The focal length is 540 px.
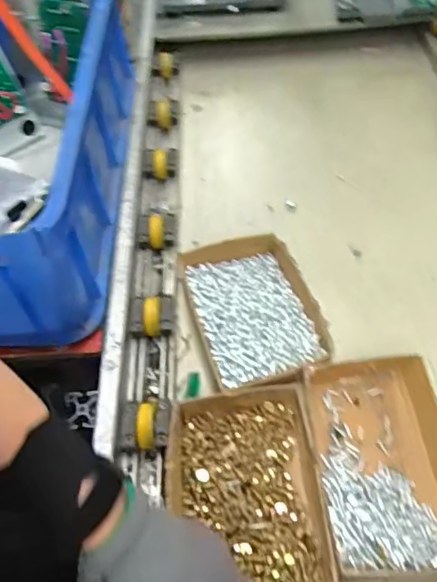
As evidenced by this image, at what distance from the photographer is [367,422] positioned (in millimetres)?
644

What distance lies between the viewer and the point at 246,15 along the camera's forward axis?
41.58 inches

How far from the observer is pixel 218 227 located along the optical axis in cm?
85.3

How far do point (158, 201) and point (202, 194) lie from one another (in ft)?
0.279

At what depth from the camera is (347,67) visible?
103.6 cm

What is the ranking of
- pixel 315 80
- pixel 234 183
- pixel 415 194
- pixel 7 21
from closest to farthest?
1. pixel 7 21
2. pixel 415 194
3. pixel 234 183
4. pixel 315 80

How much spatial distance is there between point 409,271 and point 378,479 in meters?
0.291

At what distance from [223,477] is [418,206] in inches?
19.26

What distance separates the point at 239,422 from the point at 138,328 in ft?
0.562

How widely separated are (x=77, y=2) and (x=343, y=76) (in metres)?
0.523

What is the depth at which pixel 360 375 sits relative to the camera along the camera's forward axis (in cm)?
65.7

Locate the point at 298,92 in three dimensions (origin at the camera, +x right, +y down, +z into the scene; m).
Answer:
(0.158, -0.391, 1.017)

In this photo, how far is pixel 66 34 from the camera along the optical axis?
809mm

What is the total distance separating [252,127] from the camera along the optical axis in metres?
0.988

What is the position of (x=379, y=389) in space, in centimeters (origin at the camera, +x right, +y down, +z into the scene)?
(19.3, 11.6, 65.1)

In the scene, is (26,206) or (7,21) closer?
(7,21)

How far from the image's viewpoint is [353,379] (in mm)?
658

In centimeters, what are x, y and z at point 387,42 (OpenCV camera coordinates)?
(35.0, -51.3, 105.6)

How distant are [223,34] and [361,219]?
0.532 m

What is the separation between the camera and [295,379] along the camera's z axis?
0.633 m

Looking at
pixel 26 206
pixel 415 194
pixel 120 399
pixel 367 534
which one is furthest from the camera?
pixel 415 194

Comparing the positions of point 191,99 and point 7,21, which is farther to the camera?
point 191,99
